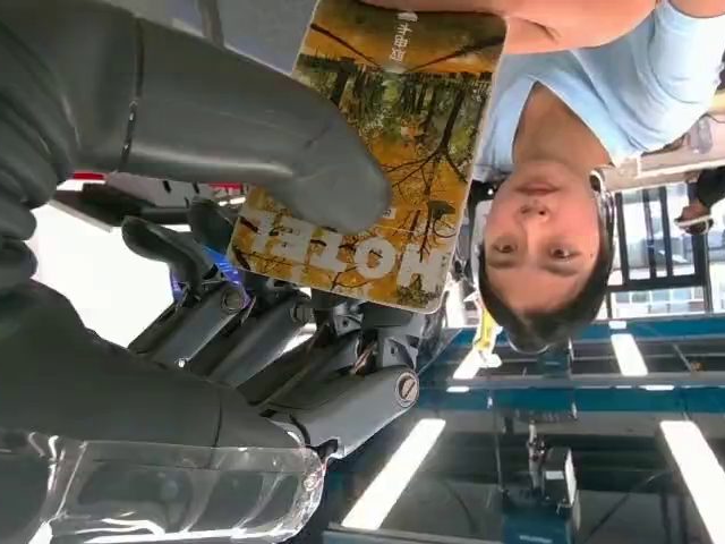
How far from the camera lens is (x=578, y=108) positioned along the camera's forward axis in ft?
1.988

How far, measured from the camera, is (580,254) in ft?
1.921

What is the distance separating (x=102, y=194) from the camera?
3.961 feet

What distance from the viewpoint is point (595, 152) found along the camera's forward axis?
623 millimetres

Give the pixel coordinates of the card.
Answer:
[392,181]

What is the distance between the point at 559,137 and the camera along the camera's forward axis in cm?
62.5
